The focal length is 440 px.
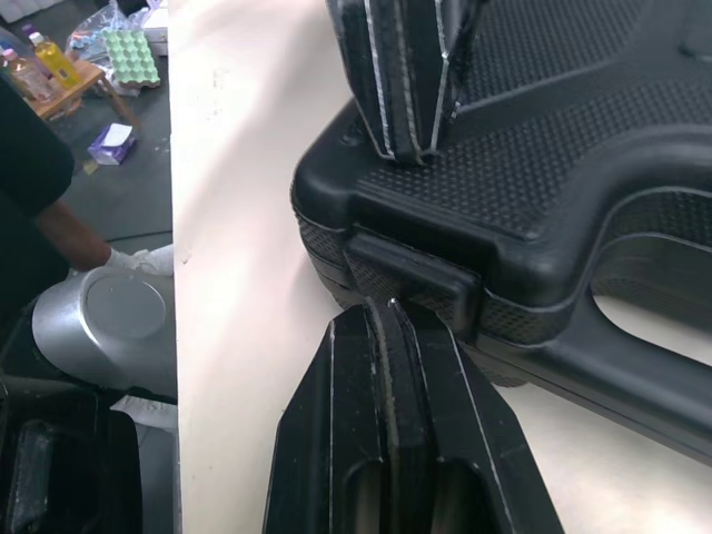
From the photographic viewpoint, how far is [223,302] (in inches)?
5.92

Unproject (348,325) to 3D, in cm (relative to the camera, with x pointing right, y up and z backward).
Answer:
(-0.1, -1.1, -8.0)

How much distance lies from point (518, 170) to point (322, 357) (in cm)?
5.1

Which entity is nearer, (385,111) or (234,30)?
(385,111)

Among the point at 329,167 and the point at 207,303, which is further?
the point at 207,303

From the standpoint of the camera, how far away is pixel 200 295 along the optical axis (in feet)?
0.503

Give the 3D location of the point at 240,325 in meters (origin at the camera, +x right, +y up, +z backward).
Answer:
(-0.038, -0.019, -0.144)

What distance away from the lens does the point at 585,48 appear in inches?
3.89

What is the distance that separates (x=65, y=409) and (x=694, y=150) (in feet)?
0.934

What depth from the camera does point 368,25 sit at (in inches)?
2.96

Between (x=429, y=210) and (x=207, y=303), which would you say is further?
(x=207, y=303)

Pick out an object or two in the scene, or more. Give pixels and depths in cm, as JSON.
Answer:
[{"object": "small latch", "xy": [412, 274], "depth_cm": 8.8}]

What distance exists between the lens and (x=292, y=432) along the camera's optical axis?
61mm

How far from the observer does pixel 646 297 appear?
0.364 feet

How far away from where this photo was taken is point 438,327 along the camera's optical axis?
0.081 m

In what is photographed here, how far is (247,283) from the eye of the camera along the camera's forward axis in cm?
15.3

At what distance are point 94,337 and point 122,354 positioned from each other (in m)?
0.020

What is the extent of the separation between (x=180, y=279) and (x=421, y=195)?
108 millimetres
